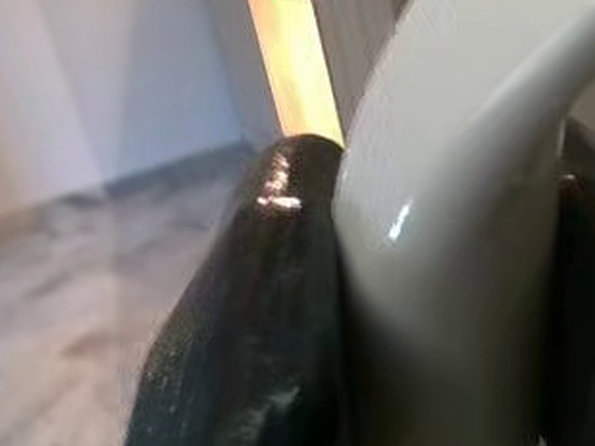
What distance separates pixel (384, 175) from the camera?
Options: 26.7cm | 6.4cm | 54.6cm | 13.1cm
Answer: 6.4cm
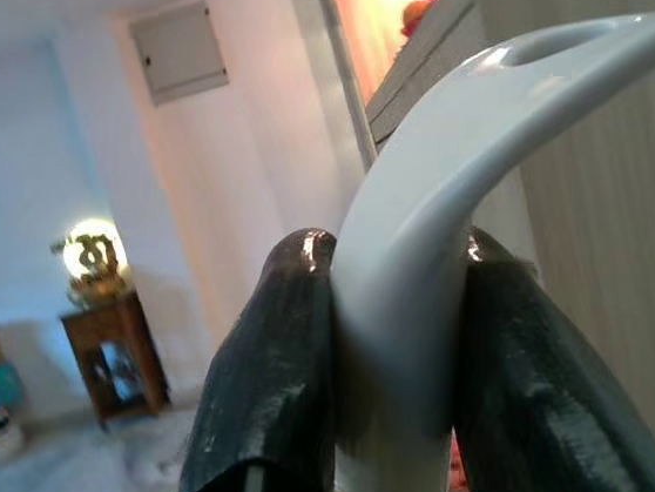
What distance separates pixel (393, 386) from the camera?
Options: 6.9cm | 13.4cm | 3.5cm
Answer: 6.9cm
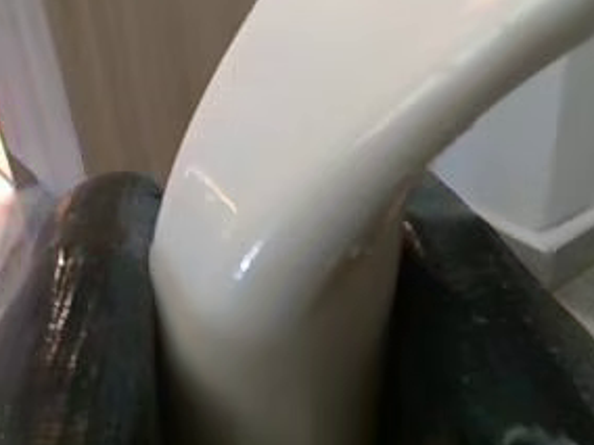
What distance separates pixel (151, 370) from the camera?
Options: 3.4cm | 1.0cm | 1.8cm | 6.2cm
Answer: 6.2cm
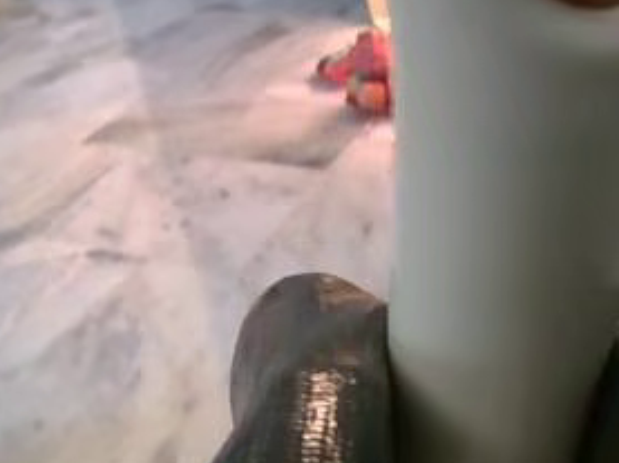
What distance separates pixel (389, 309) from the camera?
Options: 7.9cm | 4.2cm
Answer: 7.9cm
